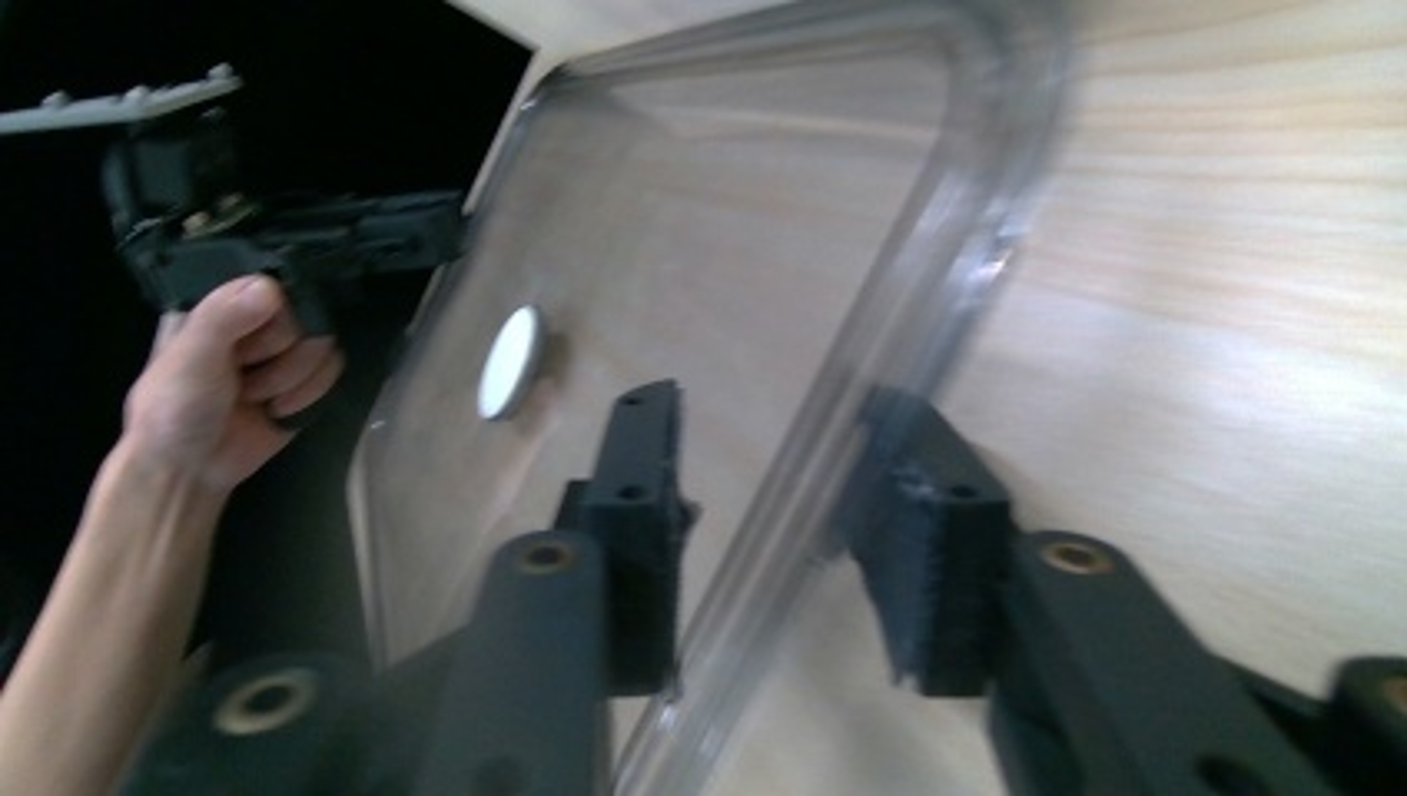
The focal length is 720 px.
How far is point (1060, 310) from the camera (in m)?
0.096
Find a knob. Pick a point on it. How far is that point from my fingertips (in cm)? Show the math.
Where the fingertips would meet: at (759, 437), depth ≈ 11.2 cm
Knob: at (509, 359), depth ≈ 23.0 cm
Forward = object depth − fingertip depth = 23.0 − 11.2 = 11.8 cm
Right of the fingertips ≈ -7.0 cm
Down from the fingertips ≈ -1.8 cm
Straight-line distance = √(forward² + right² + down²) = √(11.8² + (-7.0)² + (-1.8)²) = 13.8 cm
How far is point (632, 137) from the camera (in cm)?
22.9
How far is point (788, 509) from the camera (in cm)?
12.3
